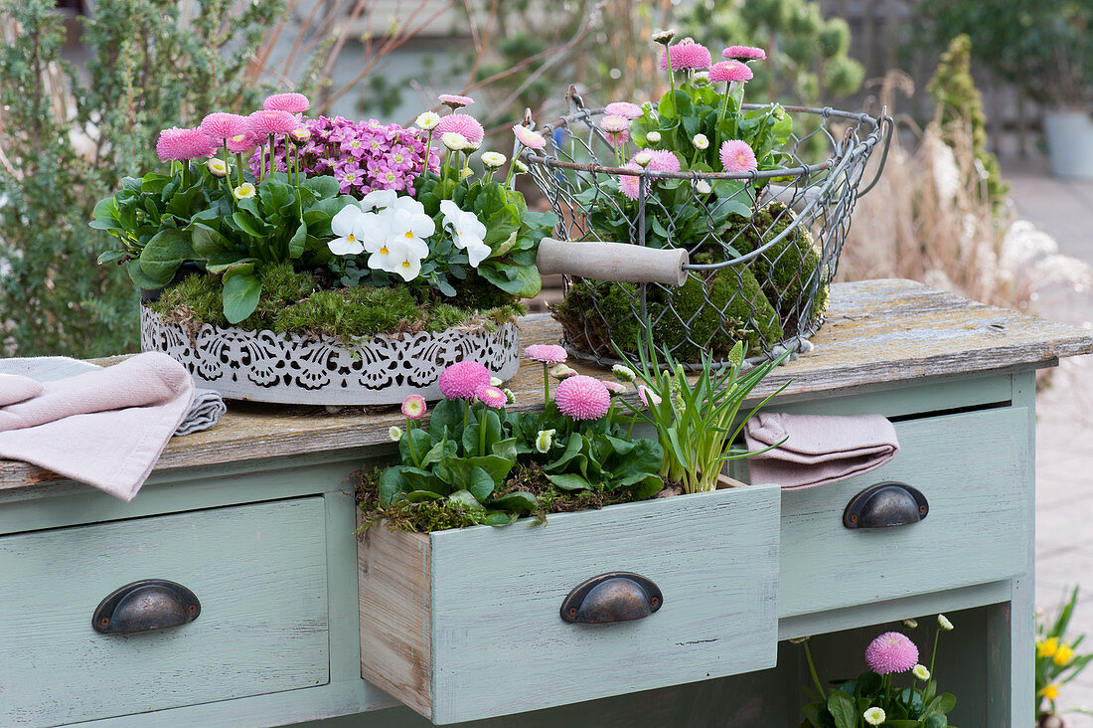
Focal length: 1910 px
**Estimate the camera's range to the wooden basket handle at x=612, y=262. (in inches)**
63.3 in

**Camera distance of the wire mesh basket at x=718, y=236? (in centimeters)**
170.5 cm

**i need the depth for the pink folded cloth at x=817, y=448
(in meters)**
1.677 m

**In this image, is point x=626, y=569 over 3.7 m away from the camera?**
nope

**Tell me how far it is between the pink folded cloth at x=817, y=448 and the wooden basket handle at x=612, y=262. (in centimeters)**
25.1 cm

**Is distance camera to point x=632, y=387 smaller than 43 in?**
nope

